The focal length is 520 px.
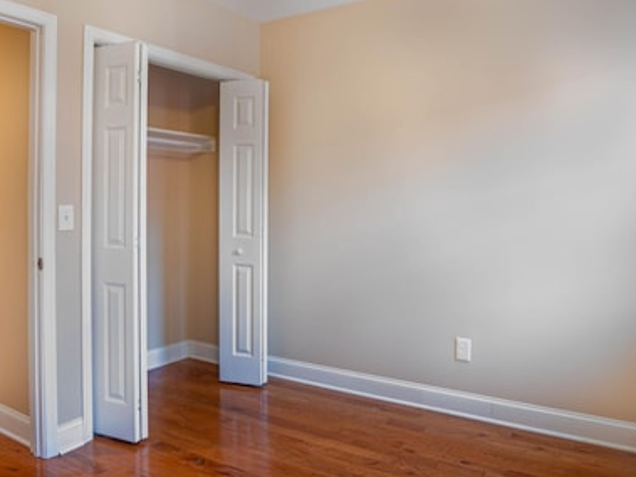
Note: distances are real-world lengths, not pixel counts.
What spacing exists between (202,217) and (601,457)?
9.69 ft

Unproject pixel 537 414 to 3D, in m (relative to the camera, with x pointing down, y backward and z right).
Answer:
(0.93, -2.84, 1.18)

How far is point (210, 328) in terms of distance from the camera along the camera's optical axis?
4.04 m

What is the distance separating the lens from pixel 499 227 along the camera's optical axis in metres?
2.88

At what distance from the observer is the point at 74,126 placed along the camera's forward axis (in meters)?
2.52

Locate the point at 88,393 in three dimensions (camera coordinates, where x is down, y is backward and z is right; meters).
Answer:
(0.78, -2.66, -1.17)

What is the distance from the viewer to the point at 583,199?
2.66 metres

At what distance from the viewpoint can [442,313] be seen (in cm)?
309

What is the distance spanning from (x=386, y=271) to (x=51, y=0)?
2.33 metres

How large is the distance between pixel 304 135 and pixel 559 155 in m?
1.61

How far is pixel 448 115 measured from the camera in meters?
2.98

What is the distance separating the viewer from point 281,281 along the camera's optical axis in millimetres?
3689

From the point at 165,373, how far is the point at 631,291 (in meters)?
2.96

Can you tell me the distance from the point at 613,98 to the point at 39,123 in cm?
279

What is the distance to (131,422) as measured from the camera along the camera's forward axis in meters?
2.65

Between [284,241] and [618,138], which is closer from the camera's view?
[618,138]

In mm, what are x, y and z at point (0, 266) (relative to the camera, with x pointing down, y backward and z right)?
(145, -2787, -1722)

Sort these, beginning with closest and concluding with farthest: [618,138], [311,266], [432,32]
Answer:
1. [618,138]
2. [432,32]
3. [311,266]

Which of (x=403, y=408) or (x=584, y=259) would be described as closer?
(x=584, y=259)

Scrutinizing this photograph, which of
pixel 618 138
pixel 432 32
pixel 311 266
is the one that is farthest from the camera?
pixel 311 266

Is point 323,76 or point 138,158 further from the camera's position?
point 323,76

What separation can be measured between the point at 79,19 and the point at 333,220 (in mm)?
1870

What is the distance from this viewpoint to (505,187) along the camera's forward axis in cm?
284
